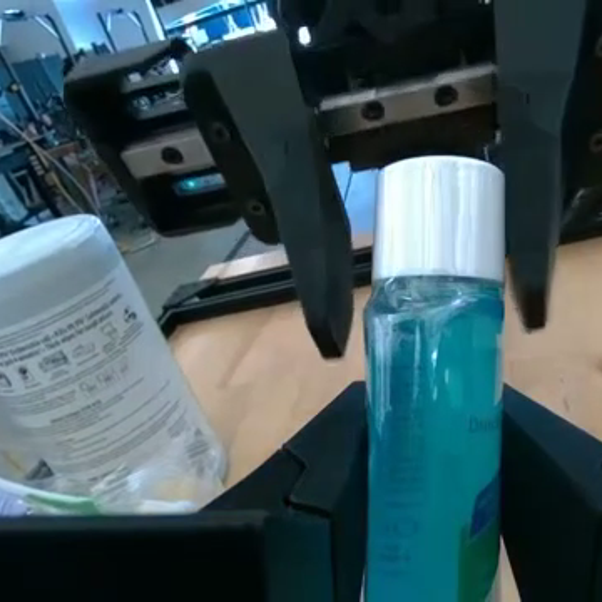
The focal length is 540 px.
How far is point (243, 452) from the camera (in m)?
0.431
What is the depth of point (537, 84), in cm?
10.7
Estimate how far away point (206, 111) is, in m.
0.132
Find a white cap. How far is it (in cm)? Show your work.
Location: (438, 193)
Edge pixels: (377, 219), (504, 219)
Span in pixels = 504 - 377 = 127 px
Physical span ~ 2.1 cm
Distance from the camera = focal length * physical span / span in pixels = 540 * 2.1 / 127 = 8.9 cm
